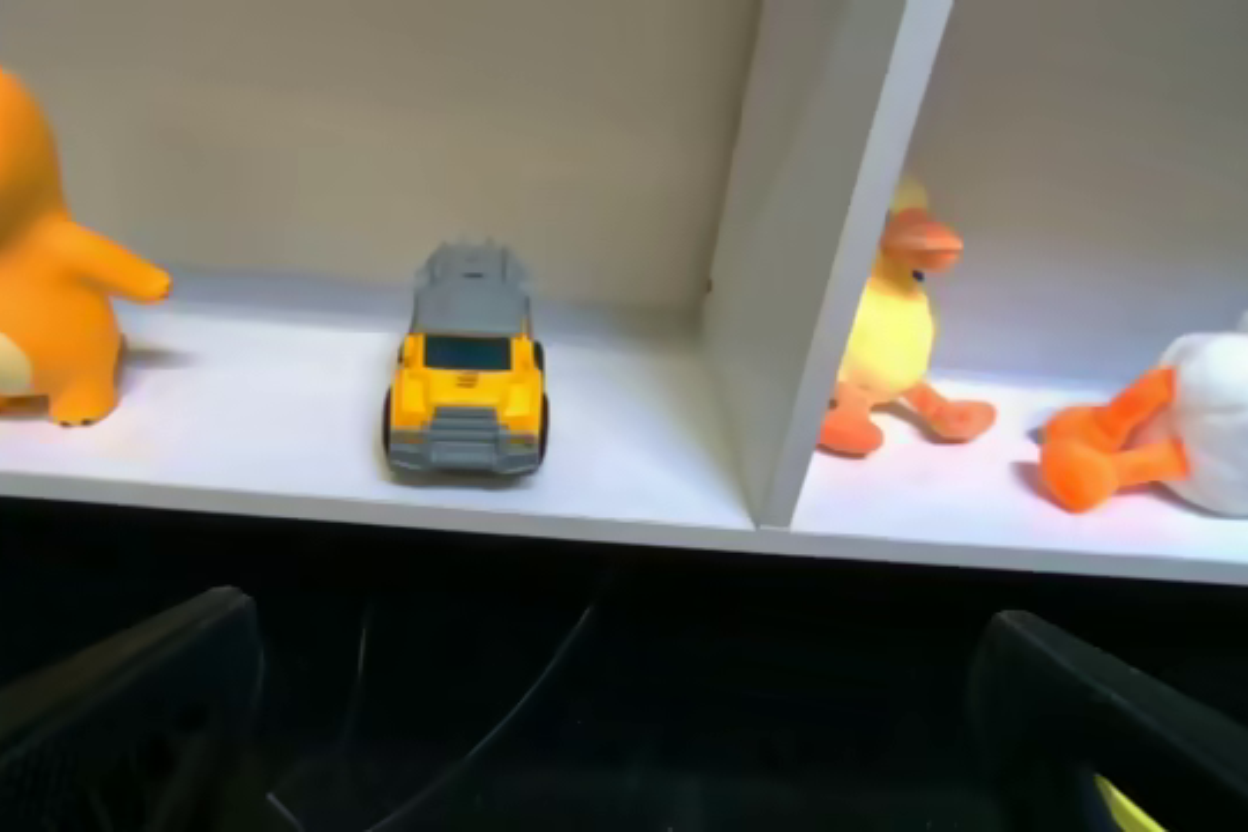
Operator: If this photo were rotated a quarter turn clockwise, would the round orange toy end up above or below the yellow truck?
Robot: above
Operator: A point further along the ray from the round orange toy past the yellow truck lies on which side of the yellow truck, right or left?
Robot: right
